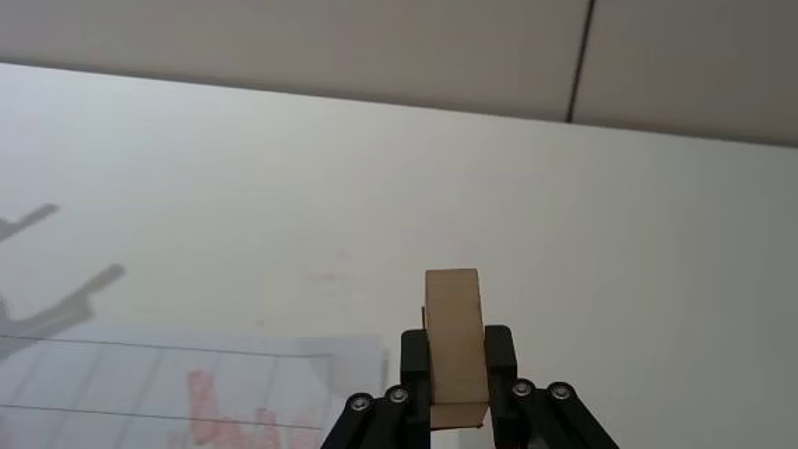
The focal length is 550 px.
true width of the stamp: 1.6 cm
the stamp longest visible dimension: 4.7 cm
